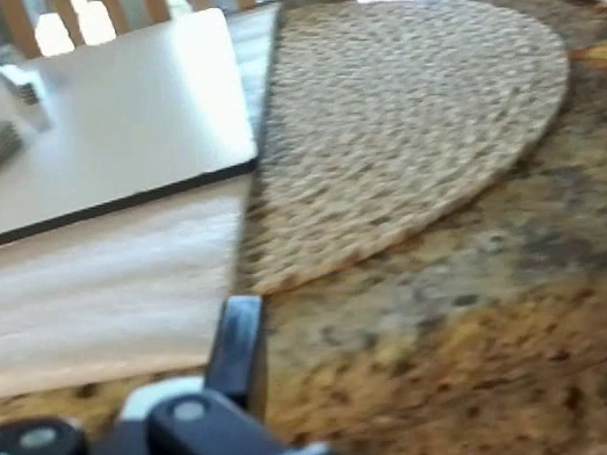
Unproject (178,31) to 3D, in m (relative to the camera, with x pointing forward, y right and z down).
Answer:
(0.596, -0.086, -0.135)

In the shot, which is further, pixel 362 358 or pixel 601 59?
pixel 601 59

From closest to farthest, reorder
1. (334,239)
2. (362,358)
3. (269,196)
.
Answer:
(362,358) < (334,239) < (269,196)

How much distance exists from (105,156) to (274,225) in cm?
12.2

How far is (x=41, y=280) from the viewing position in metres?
0.328

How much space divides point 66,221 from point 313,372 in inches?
6.05

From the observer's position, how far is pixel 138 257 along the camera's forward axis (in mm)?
325

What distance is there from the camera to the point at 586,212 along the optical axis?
0.981ft

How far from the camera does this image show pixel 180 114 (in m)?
0.446

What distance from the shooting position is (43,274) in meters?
0.331

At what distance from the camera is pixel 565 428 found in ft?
0.965

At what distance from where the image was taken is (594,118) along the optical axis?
1.180ft

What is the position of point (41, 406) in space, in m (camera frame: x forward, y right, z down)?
(0.282, -0.086, 0.059)

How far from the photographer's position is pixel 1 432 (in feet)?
0.356

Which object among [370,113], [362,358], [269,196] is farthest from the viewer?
[370,113]

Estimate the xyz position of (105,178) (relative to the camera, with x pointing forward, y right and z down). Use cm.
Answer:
(39.5, -9.1, -2.2)

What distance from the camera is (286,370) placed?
0.267 m

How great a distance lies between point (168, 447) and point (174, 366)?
6.71 inches

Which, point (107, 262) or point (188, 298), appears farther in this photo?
point (107, 262)

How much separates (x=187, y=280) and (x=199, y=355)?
0.036 metres

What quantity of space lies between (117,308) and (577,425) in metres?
0.166

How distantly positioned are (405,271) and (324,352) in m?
0.047

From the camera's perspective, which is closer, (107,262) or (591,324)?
(591,324)
